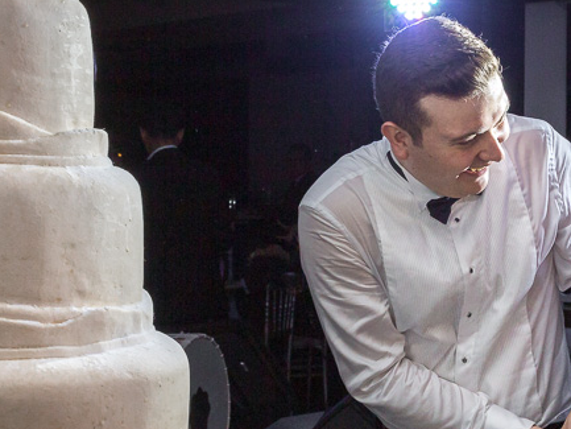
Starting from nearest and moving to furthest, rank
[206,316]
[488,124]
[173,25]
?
[488,124], [206,316], [173,25]

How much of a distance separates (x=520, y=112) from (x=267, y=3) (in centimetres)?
517

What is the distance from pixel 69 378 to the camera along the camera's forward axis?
1.58 metres

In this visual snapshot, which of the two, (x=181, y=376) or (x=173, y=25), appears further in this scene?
(x=173, y=25)

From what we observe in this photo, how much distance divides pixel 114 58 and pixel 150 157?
10894 mm

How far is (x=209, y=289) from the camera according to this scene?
6.00 m

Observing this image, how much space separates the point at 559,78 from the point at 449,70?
23.1ft

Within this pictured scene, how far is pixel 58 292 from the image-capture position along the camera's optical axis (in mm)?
1640

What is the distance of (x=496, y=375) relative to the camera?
255 cm

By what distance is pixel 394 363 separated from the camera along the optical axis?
254 centimetres

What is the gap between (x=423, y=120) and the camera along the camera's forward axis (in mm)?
2421

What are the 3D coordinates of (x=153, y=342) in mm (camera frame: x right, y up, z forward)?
(-220, -214, 1781)

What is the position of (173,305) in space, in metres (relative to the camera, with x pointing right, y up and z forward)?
(-0.62, -0.50, 5.87)

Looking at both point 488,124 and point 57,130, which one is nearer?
point 57,130

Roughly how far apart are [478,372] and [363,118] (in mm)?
11606

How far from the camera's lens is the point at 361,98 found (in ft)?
45.9

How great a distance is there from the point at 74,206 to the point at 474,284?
1172 mm

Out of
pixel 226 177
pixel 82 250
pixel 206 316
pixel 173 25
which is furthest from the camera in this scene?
pixel 226 177

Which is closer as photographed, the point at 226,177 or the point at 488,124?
the point at 488,124

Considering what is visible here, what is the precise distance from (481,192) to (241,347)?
3.78 metres

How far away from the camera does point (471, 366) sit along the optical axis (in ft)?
8.35

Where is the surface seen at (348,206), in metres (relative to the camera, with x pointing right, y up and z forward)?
(0.15, 0.02, 2.59)

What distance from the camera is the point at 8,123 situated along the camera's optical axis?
5.49 ft
